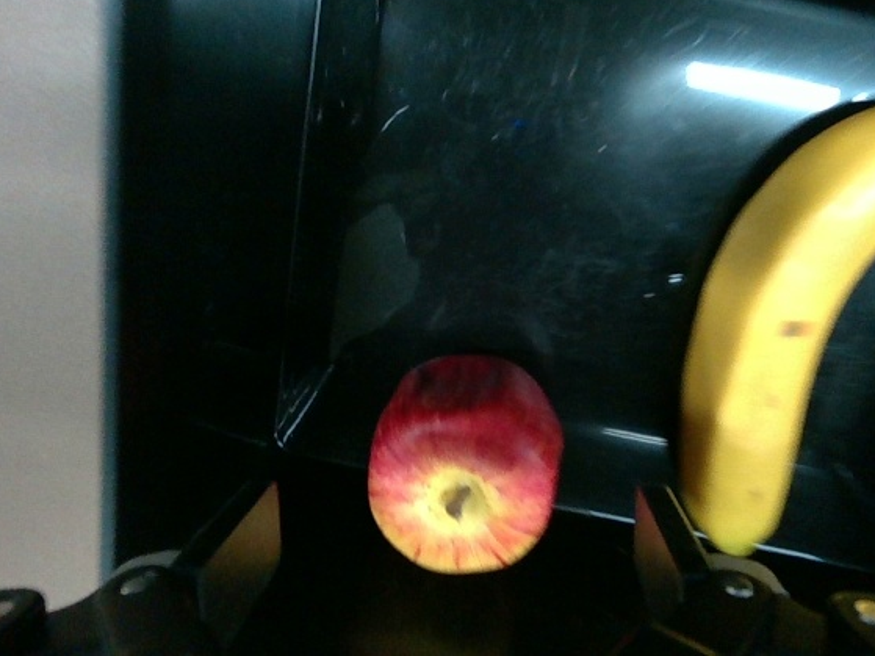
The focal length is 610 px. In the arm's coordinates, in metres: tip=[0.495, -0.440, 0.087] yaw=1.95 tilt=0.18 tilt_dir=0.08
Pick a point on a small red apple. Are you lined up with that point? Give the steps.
Small red apple: pixel (464, 465)
Going straight down, the gripper lands at: (466, 463)
Offset right in the image ~ 0.000 m
Offset up in the image ~ -0.001 m
Image right, in the arm's axes = (cos(yaw), sin(yaw)) = (cos(1.95), sin(1.95)) = (-0.370, 0.929)
Image up, in the arm's axes = (-sin(yaw), cos(yaw)) = (-0.929, -0.370)
Move = offset right * image right + offset up * image up = 0.000 * (-0.370, 0.929) + (-0.001) * (-0.929, -0.370) = (0.001, 0.000) m
New position = tip + move = (0.495, -0.440) + (0.001, 0.000) = (0.496, -0.440) m
Distance to move = sqrt(0.001**2 + 0.000**2) = 0.001 m
Lined up (within 0.02 m)? 0.001 < 0.02, so yes
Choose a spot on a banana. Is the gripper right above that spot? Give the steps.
Banana: pixel (772, 343)
Going straight down, the gripper lands at: (466, 463)
Offset right in the image ~ 0.100 m
Offset up in the image ~ 0.031 m
Image right, in the arm's axes = (cos(yaw), sin(yaw)) = (cos(1.95), sin(1.95)) = (-0.370, 0.929)
Image up, in the arm's axes = (-sin(yaw), cos(yaw)) = (-0.929, -0.370)
Move = offset right * image right + offset up * image up = 0.100 * (-0.370, 0.929) + 0.031 * (-0.929, -0.370) = (-0.066, 0.081) m
New position = tip + move = (0.495, -0.440) + (-0.066, 0.081) = (0.429, -0.359) m
Distance to move = sqrt((-0.066)**2 + 0.081**2) = 0.104 m
Lined up (within 0.02 m)? 0.104 >= 0.02, so no
